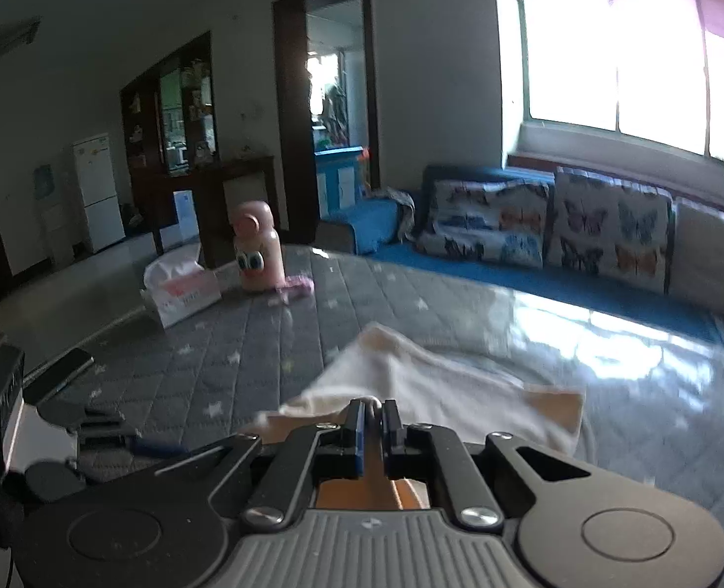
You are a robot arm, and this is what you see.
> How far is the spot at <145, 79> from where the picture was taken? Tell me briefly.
Its depth is about 3.46 m.
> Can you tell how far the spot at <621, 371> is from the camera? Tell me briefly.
That's 0.38 m.
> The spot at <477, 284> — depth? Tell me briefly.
0.63 m, roughly.
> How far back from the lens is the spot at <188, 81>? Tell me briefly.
3.11 m or so.
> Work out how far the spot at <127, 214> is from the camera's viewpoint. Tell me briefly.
Somewhere near 3.93 m.
